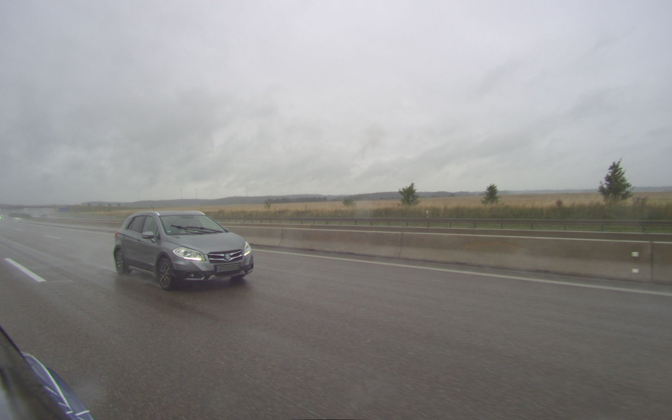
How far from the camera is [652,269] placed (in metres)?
7.30

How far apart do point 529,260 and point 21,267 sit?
1359 centimetres

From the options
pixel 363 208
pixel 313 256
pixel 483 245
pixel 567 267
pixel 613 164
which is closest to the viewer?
pixel 567 267

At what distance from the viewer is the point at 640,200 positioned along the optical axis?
24.0 m

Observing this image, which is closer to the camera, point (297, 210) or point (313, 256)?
point (313, 256)

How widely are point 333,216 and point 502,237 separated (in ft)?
100

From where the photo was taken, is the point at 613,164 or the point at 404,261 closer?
the point at 404,261

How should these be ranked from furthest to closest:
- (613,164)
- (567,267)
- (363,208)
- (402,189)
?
(402,189), (363,208), (613,164), (567,267)

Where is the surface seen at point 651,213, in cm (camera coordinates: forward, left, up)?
(2291, -2101, -30)

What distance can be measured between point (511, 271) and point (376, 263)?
166 inches

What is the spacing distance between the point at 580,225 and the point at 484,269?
67.5 feet

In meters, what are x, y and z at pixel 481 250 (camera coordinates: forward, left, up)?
(9.61, -4.14, -1.12)

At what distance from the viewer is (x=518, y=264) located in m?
8.87

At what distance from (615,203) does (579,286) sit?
23846mm

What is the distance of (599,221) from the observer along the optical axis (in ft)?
72.5

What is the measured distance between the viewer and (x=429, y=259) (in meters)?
10.4

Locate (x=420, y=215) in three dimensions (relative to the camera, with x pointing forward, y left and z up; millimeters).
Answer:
(33821, -8730, -585)

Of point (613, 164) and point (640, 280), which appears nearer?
point (640, 280)

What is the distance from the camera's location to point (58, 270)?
377 inches

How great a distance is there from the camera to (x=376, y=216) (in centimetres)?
3716

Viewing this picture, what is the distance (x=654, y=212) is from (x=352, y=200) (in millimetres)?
32448

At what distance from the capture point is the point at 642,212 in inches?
917

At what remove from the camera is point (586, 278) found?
22.5ft
